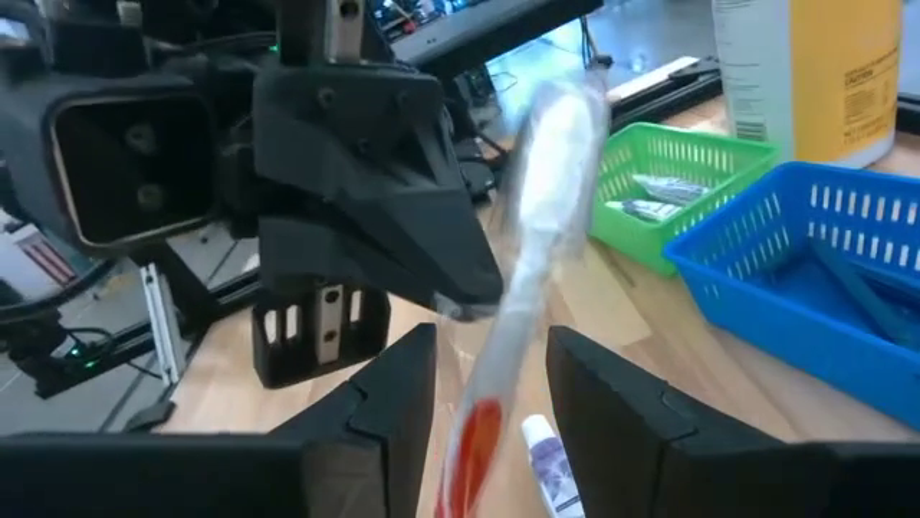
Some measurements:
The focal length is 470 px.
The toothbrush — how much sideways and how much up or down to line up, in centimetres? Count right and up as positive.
(+1, +5)

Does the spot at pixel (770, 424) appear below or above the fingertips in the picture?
below

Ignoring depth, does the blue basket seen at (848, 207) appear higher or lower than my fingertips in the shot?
higher

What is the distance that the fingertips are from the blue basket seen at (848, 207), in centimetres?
28

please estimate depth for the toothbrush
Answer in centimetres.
11

